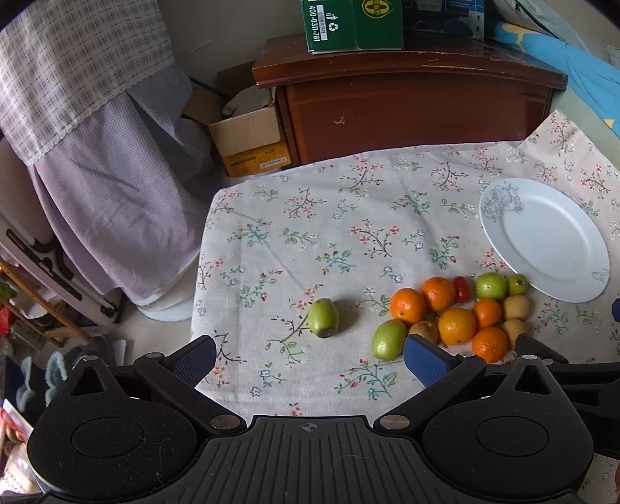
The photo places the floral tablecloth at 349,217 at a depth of thirty-four centimetres.
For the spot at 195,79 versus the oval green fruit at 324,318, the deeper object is the spot at 195,79.
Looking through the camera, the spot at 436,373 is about ten centimetres away.
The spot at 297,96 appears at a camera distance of thirty-two centimetres.
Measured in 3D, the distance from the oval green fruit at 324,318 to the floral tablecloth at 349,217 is fifteen centimetres.
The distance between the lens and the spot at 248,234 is thirty-five centimetres.
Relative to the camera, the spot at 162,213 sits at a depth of forty-eight centimetres.
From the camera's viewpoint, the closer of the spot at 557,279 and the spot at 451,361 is the spot at 451,361.
